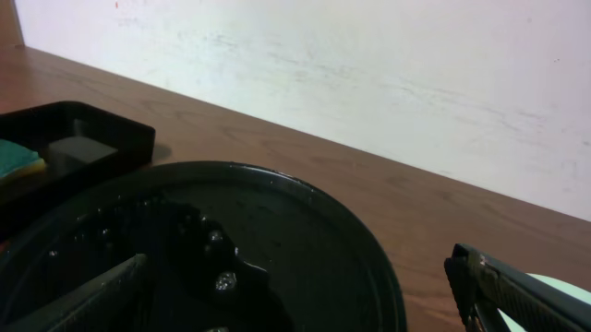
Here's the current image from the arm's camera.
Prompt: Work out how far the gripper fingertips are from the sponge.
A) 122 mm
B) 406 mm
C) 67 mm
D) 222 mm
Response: B

